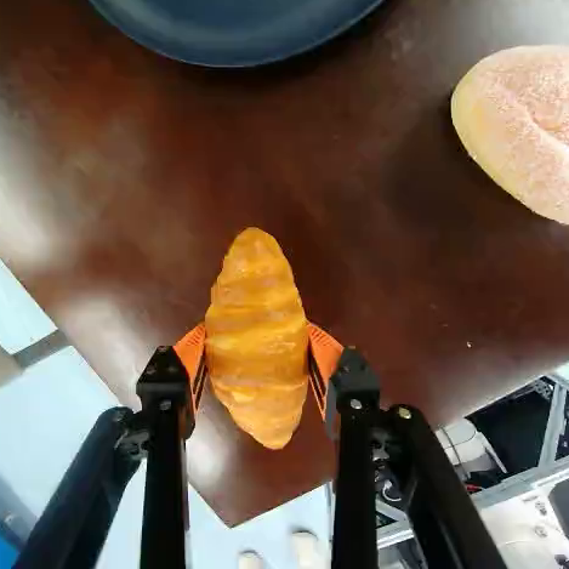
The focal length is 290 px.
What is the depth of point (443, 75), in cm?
18.0
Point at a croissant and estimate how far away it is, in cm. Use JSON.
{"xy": [256, 312], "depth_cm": 15.3}
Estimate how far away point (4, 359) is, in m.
0.47
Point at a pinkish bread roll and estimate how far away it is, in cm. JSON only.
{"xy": [556, 132], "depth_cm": 13.3}
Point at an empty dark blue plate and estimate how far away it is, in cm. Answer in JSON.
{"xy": [234, 28], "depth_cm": 18.0}
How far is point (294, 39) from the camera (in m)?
0.17
